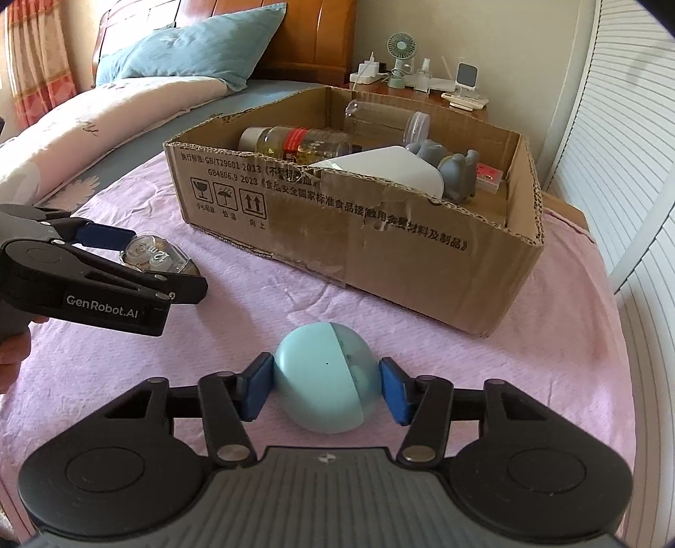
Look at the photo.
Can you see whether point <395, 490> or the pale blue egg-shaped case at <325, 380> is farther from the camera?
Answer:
pale blue egg-shaped case at <325, 380>
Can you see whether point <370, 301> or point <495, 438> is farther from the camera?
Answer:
point <370, 301>
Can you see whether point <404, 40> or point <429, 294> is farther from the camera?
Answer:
point <404, 40>
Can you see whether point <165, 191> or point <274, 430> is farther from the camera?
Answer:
point <165, 191>
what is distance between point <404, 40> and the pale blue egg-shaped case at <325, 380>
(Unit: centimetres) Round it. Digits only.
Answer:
110
